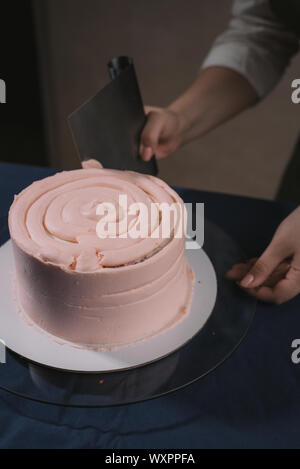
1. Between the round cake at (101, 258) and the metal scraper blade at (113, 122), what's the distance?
It comes to 20 cm.
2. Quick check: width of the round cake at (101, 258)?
About 18 cm.
